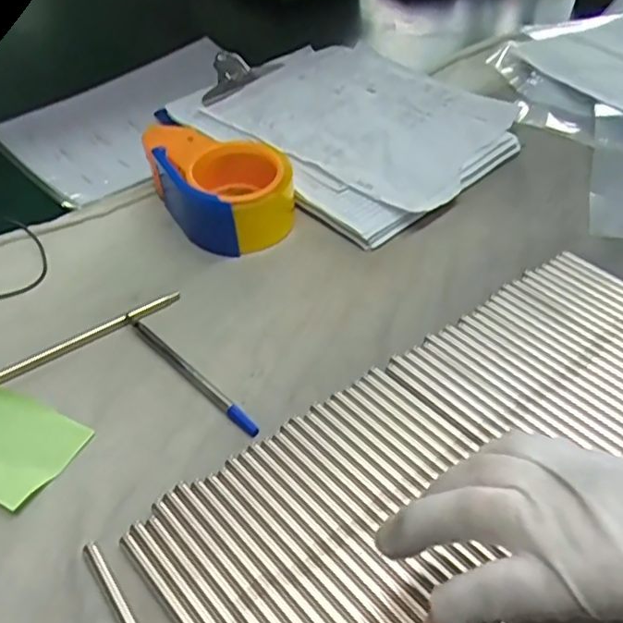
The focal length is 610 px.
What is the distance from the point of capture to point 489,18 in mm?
1192

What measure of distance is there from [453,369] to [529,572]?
0.662 feet

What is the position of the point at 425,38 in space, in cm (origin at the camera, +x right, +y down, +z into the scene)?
(16.1, -38.4, 86.9)

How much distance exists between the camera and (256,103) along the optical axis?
0.686 meters

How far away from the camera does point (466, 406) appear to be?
0.386 m

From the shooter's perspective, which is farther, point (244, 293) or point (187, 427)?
point (244, 293)

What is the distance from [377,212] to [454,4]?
861 mm

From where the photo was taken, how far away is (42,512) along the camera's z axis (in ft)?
1.143

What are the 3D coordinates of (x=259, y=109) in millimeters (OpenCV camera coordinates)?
(-57, -222, 676)

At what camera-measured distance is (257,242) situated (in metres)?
0.540

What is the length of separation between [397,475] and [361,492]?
0.078ft

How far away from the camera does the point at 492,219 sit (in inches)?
21.24

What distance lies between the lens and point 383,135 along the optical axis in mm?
616

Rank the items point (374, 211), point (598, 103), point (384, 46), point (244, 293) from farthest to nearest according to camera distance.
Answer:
point (384, 46)
point (598, 103)
point (374, 211)
point (244, 293)

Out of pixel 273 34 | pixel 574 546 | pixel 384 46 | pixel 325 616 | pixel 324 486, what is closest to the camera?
pixel 574 546

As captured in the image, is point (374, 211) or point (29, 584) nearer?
point (29, 584)

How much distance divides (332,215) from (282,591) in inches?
12.57

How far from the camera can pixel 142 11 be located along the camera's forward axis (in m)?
1.097

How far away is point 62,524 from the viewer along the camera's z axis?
343mm

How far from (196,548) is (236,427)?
81 mm

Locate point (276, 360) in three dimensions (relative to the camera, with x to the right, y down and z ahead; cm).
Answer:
(-2.4, 3.5, 42.7)

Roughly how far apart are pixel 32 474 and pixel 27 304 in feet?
0.566

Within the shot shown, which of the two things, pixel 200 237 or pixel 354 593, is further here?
pixel 200 237
